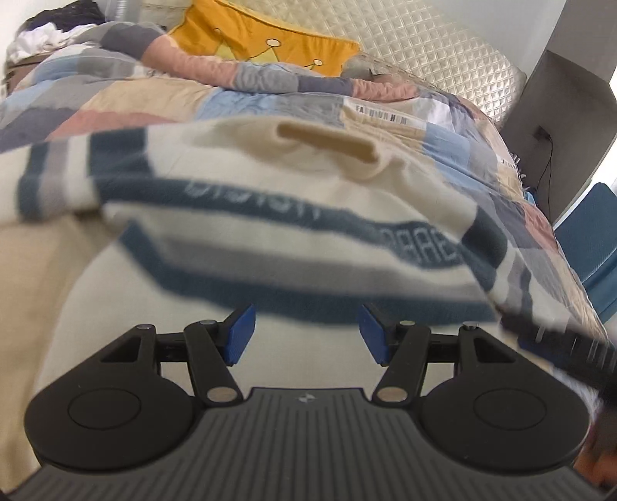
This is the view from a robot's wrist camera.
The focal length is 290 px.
Query: Check whether the distance from the camera to the spot at pixel (160, 249) exceeds 460 millimeters. Reply YES or NO.
Result: NO
Query: Of the two, the spot at pixel (367, 313) and the spot at pixel (366, 203), which one is farther back? Tell me briefly.
Result: The spot at pixel (366, 203) is further.
Query: Is the spot at pixel (193, 78) at a shallower depth than the spot at pixel (262, 237)? Reply YES or NO.
Result: NO
Query: Work out whether the spot at pixel (504, 357) or the spot at pixel (324, 345) is the more distant one. Tell me briefly.
Result: I think the spot at pixel (324, 345).
